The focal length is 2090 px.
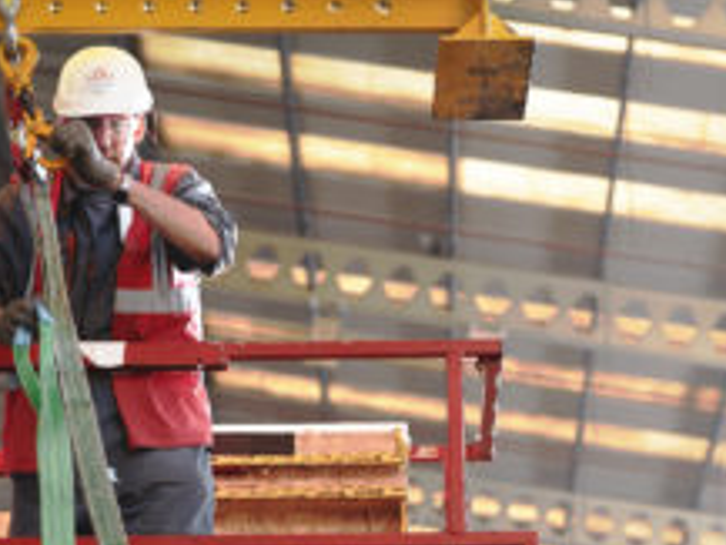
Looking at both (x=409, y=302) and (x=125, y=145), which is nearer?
(x=125, y=145)

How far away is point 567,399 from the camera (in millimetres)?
24745

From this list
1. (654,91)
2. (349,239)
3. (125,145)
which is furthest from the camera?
(349,239)

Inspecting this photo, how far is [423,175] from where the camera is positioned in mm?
21441

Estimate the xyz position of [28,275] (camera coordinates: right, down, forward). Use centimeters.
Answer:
(-108, 1, 671)

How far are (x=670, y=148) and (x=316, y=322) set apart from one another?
5.03 meters

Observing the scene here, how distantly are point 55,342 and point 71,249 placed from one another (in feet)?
4.60

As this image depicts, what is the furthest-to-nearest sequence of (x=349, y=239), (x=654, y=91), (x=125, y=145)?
1. (x=349, y=239)
2. (x=654, y=91)
3. (x=125, y=145)

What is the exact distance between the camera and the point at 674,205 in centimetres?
2070

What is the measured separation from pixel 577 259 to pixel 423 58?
3.58 metres

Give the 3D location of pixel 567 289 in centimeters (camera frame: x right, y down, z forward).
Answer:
(209, 17, 2141)

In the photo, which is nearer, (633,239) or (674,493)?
(633,239)

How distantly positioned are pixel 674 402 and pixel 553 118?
17.7ft

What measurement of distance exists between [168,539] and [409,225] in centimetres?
1661

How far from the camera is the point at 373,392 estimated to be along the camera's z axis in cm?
2596

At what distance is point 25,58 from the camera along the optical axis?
618 cm

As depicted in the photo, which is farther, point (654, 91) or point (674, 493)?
point (674, 493)

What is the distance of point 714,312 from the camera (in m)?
20.9

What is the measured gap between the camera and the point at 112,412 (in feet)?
20.4

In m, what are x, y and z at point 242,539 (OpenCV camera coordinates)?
(-0.34, 0.76, 5.92)

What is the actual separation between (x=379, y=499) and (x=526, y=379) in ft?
53.5

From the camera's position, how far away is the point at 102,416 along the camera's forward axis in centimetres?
624

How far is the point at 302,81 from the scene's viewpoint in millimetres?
20429
